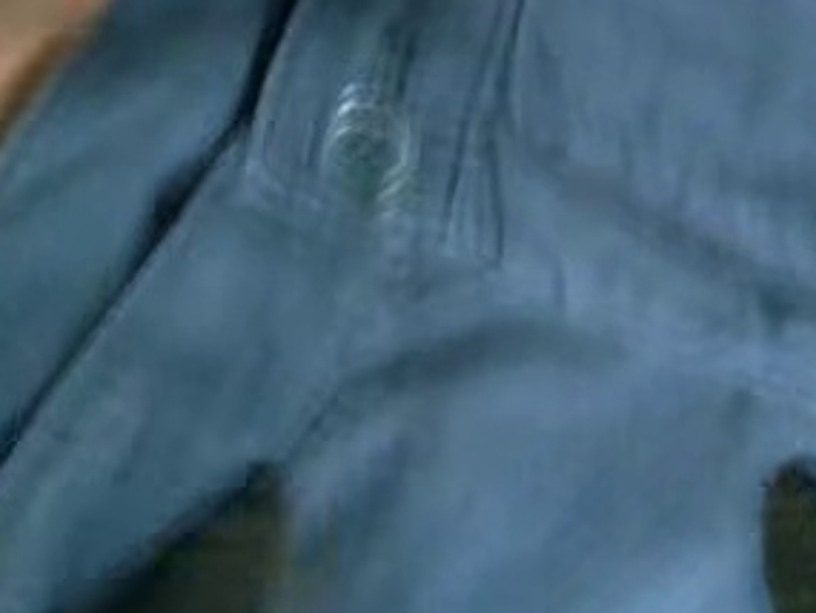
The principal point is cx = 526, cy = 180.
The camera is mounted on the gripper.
Roughly where is the button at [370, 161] relative to the camera, in centimetres? Use x right, y down, z forward for the axes and give x, y, z.
-2.9, -0.3, 17.2
